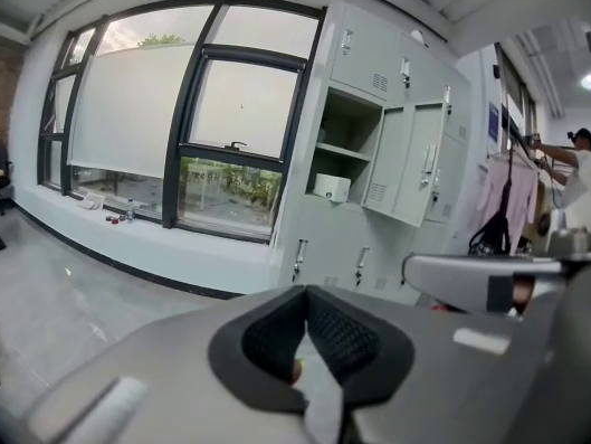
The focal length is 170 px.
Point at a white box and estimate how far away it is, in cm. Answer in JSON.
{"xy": [332, 187], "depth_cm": 62.0}
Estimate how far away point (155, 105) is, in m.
1.04
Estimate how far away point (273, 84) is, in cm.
115.7
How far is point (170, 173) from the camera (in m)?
1.14
